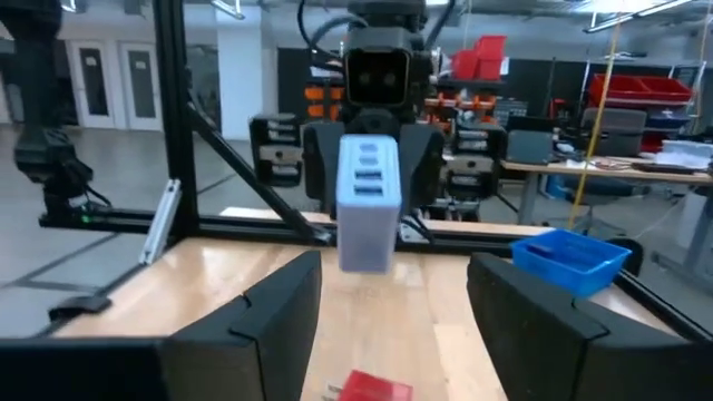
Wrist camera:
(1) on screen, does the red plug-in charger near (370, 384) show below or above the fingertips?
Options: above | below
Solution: below
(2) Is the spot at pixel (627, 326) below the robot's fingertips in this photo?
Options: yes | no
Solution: yes
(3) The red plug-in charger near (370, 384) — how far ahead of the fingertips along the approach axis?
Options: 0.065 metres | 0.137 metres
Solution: 0.137 metres
